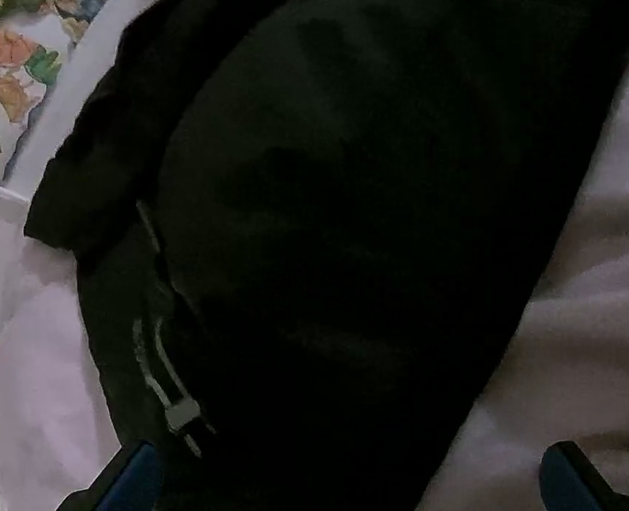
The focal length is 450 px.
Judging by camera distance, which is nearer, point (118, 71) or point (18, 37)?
point (118, 71)

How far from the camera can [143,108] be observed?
1.234ft

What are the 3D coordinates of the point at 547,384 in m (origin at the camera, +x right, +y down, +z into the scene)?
(0.066, 0.035, 0.112)

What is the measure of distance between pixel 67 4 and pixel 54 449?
0.758m

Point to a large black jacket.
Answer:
(366, 229)

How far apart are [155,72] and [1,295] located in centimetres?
59.3

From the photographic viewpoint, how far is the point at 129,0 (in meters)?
0.711

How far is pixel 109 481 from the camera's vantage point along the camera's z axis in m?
0.081

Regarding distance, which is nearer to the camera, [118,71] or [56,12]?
[118,71]

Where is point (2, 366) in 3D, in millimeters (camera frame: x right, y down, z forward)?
(-357, 111, 412)

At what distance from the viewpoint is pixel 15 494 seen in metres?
0.291

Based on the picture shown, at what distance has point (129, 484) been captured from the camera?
0.086 meters

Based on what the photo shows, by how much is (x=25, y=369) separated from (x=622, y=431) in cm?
43.8

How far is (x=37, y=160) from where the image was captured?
694 mm

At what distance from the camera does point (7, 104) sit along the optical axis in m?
0.630

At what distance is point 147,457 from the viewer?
100 mm

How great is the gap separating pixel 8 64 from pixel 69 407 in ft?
2.172
